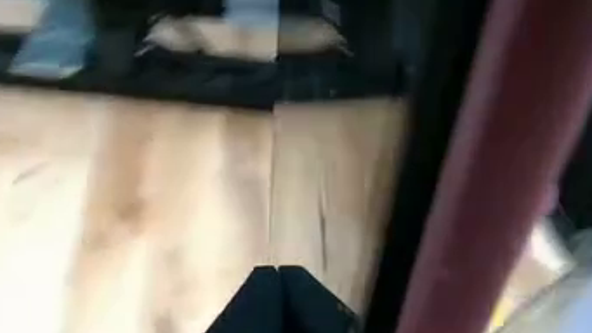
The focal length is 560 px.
- point (16, 59) observed depth: 48.4 centimetres
- depth to point (238, 219): 41.1 centimetres
- point (72, 115) to point (181, 210) dist: 14.6 centimetres
- lens-to-point (506, 127) distance: 4.7 centimetres
- range to point (99, 292): 33.2 centimetres
